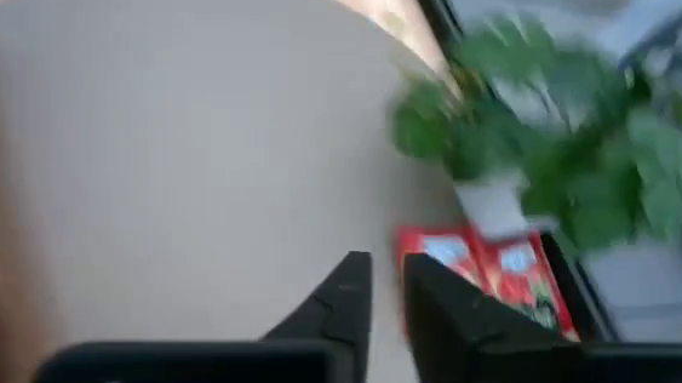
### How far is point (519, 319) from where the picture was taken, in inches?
2.6

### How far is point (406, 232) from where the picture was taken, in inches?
10.5

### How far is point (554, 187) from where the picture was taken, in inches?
7.7

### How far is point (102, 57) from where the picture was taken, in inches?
9.4

